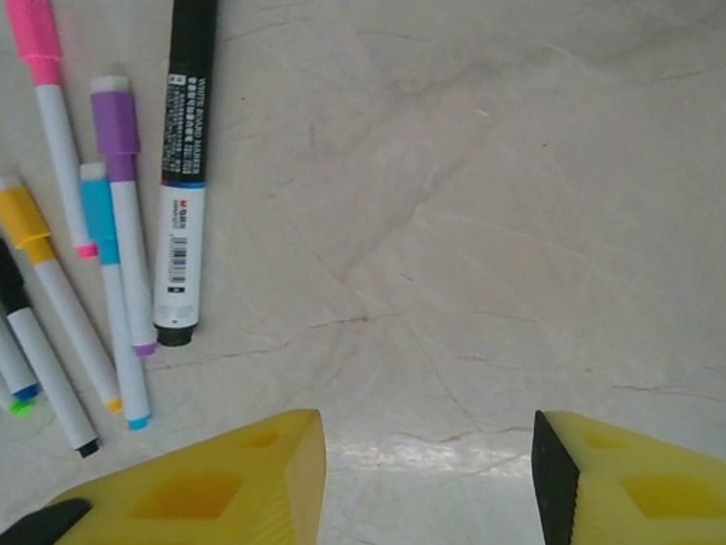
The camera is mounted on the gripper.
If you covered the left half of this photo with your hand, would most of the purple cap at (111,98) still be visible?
no

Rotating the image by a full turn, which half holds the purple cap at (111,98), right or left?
left

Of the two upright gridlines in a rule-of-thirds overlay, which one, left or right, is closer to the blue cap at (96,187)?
left

